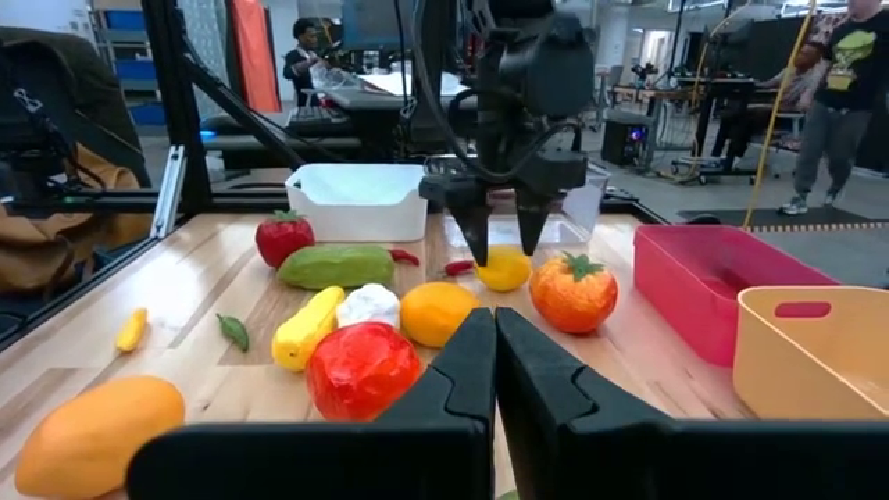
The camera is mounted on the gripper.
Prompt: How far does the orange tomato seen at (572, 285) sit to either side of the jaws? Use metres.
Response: right 0.098 metres

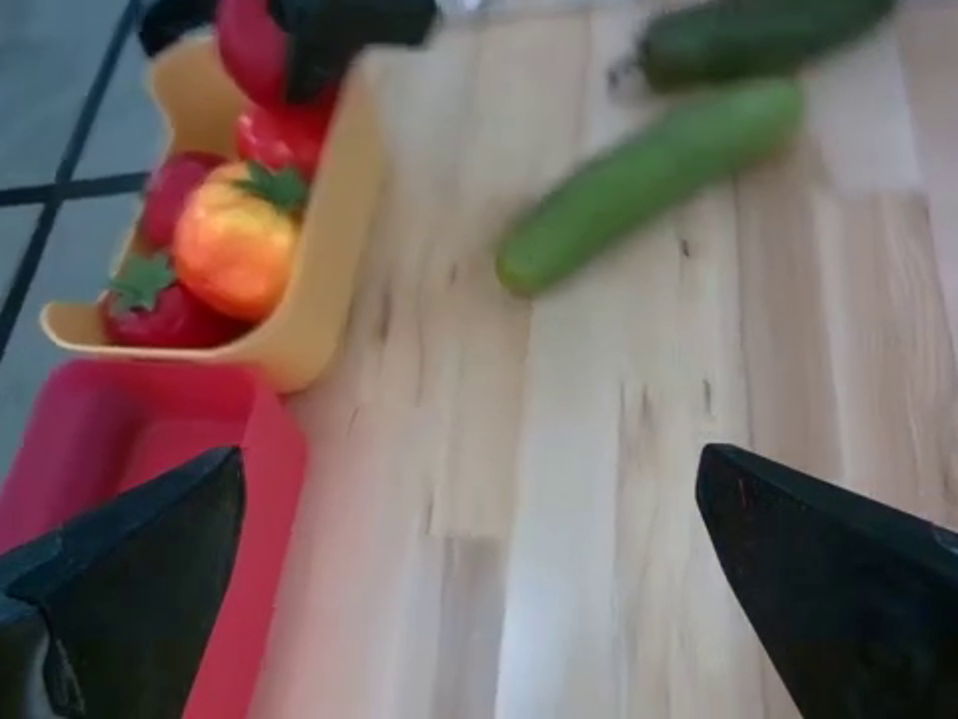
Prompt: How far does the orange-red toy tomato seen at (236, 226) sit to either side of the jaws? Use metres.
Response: left 0.091 metres

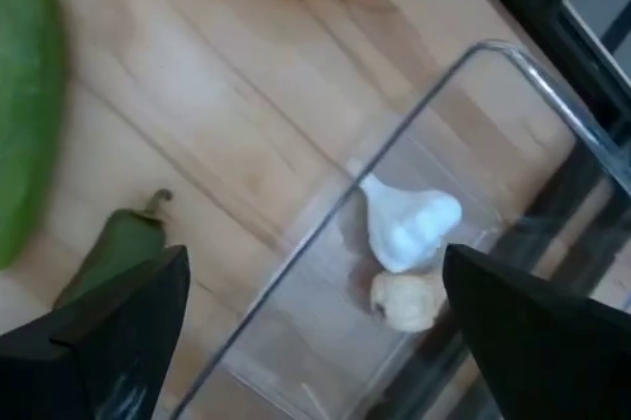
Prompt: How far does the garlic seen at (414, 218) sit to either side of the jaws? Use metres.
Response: right 0.066 metres

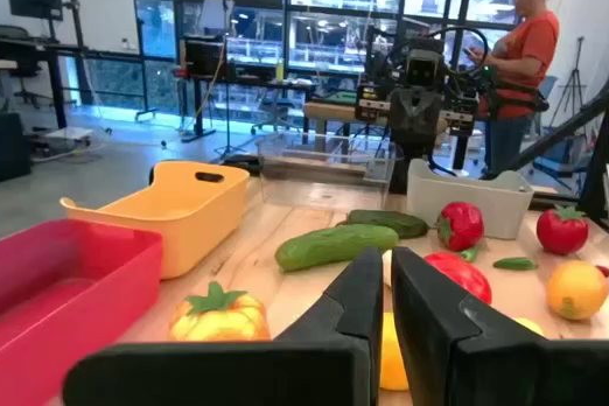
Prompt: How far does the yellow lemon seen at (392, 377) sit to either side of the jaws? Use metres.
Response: right 0.020 metres

